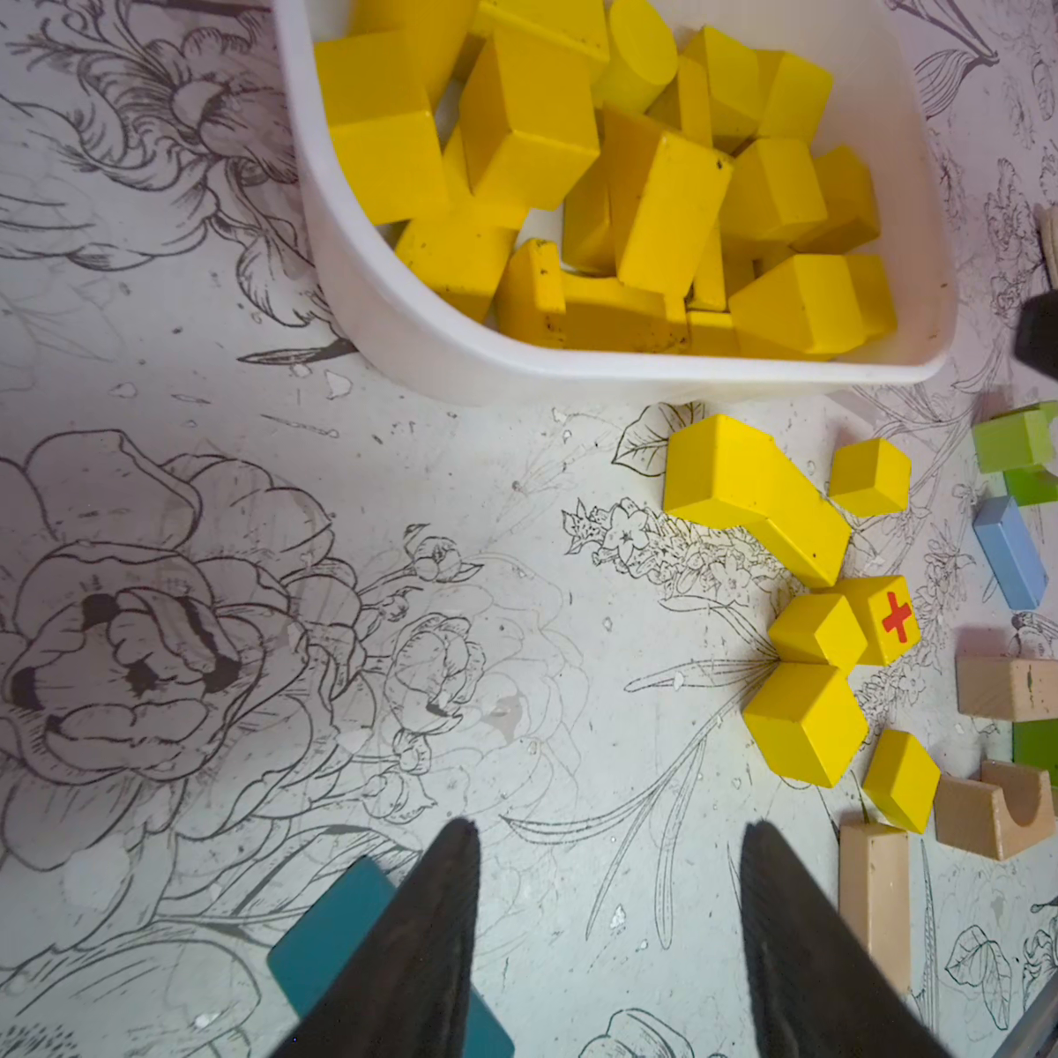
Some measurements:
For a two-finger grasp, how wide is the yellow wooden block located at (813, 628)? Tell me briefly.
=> Maybe 3.6 cm.
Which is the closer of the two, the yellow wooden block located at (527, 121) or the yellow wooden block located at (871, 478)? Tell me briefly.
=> Closer: the yellow wooden block located at (527, 121)
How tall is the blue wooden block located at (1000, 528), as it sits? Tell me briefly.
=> Its top is 1.5 cm up.
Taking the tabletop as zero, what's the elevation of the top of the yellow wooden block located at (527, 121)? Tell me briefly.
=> Its top is 4.8 cm up.
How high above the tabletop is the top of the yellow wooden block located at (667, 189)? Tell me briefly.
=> Its top is 5.9 cm up.
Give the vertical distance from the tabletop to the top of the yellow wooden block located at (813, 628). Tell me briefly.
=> Its top is 2.5 cm up.
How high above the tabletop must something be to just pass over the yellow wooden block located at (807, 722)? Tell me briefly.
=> It reaches 3.0 cm.
